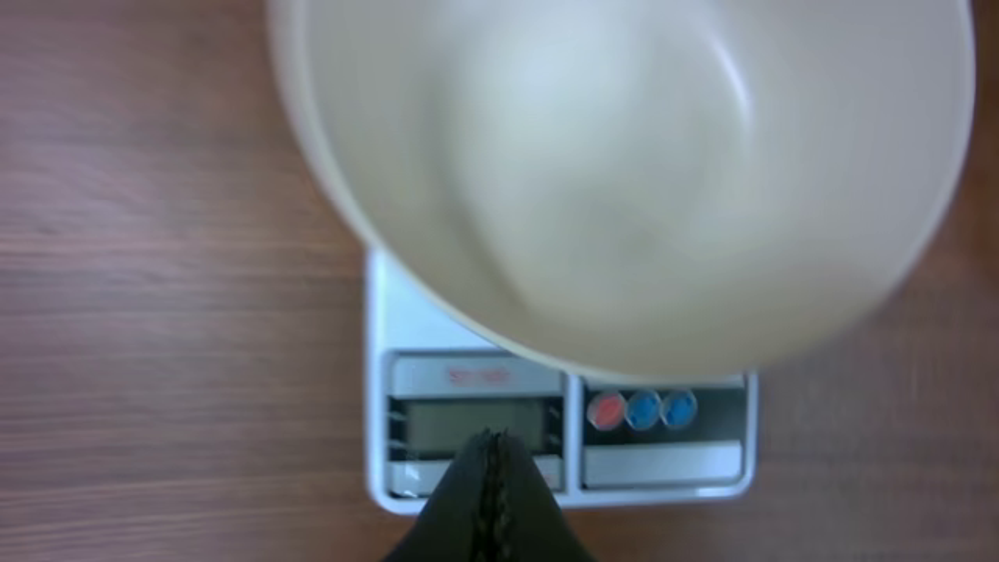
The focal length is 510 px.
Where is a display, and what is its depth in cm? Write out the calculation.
Pixel: (445, 422)
Opposite edges: (407, 426), (542, 424)
Span in pixels = sqrt((542 - 407)**2 + (426 - 424)**2) = 135 px
Physical span ~ 5.0 cm
Distance = focal length * physical span / span in pixels = 510 * 5.0 / 135 = 18.9 cm
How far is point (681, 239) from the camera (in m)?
0.181
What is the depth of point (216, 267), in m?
0.204
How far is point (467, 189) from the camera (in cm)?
17.8
